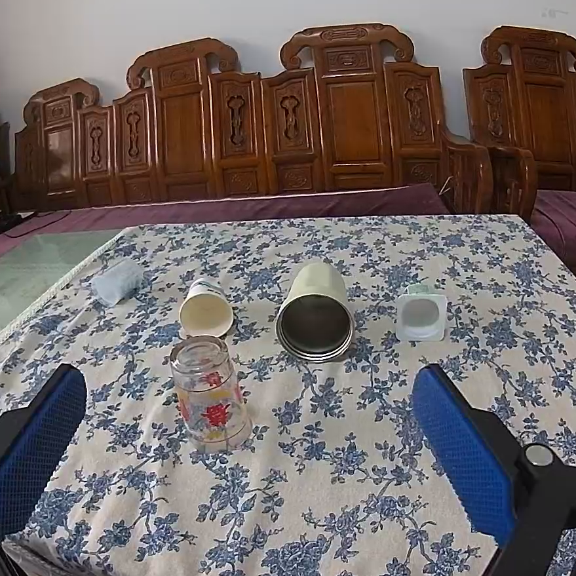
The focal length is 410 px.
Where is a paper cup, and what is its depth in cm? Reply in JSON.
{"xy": [206, 313], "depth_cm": 53.9}
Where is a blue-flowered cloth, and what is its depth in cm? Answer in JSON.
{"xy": [329, 532], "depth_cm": 26.5}
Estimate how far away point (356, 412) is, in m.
0.39
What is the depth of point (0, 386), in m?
0.47
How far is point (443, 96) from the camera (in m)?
1.37
